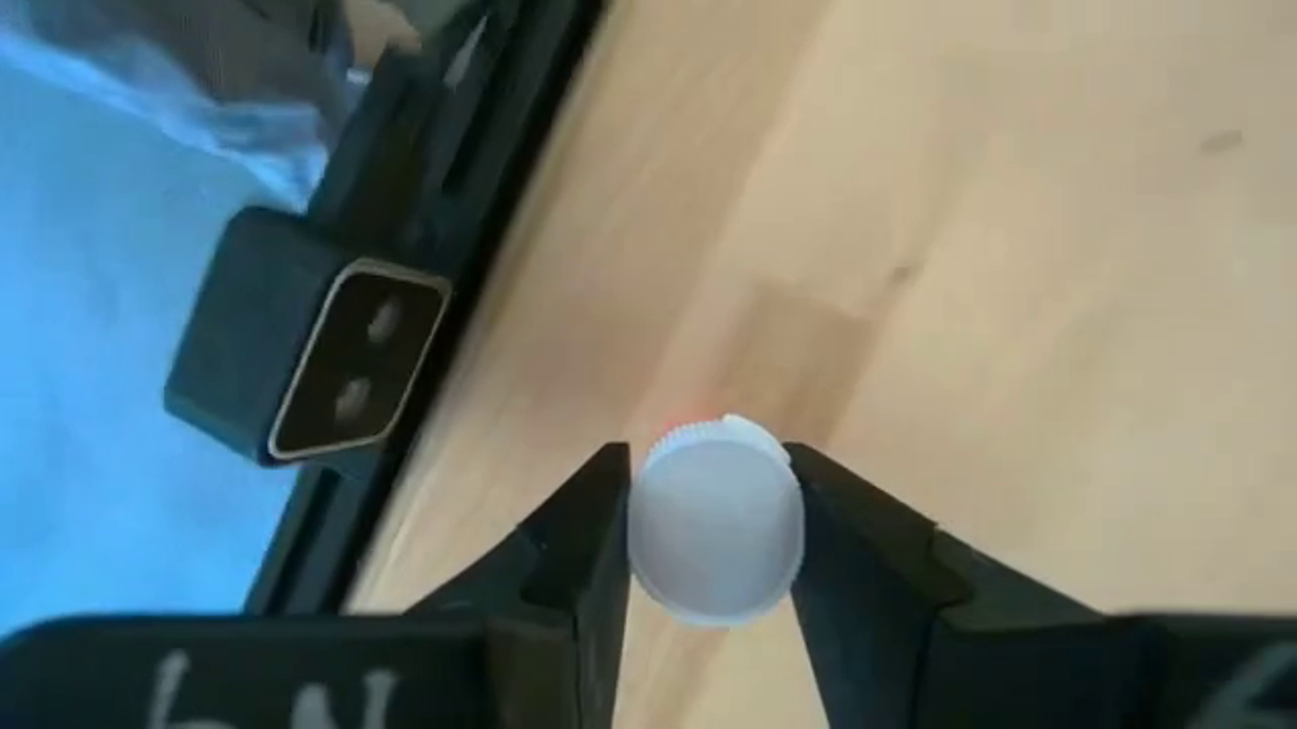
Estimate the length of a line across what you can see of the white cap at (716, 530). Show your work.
True span: about 2.6 cm
Opposite edges: (716, 422), (716, 624)
Span in the image = 624 - 422 = 202 px
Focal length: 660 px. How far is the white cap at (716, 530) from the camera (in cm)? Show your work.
Distance from the camera = focal length * true span / span in the image = 660 * 2.6 / 202 = 8.5 cm
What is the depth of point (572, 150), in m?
0.167
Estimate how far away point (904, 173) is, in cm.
15.6
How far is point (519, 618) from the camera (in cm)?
5.6
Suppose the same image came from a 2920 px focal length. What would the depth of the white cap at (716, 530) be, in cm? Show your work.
Distance from the camera = focal length * true span / span in the image = 2920 * 2.6 / 202 = 37.6 cm
